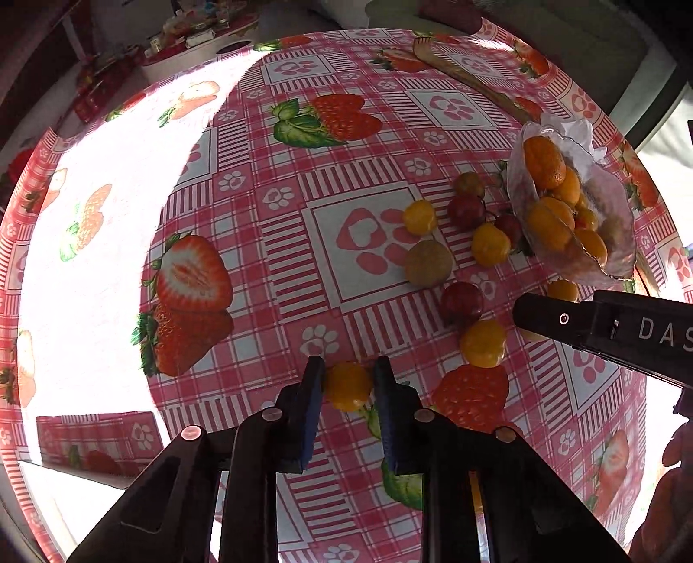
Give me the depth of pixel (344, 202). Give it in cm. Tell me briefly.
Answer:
15.6 cm from the camera.
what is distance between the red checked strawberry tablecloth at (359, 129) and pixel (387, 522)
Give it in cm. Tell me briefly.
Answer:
The distance is about 25.9 cm.
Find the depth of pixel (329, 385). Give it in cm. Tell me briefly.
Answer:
That's 11.7 cm.
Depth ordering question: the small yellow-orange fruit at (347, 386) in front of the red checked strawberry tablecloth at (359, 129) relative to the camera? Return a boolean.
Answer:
True
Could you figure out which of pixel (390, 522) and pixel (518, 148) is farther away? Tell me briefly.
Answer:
Pixel (518, 148) is further.
